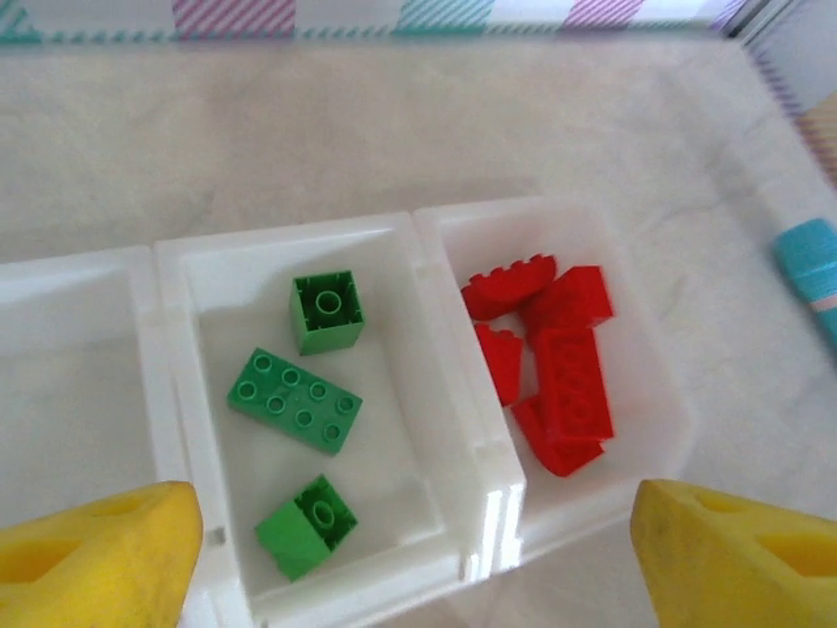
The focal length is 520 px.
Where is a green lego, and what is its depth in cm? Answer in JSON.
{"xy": [301, 535], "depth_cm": 23.6}
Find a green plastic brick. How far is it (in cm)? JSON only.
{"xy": [275, 391], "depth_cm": 26.5}
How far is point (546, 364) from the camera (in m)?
0.29
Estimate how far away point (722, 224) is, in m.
0.44
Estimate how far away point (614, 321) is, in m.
0.30
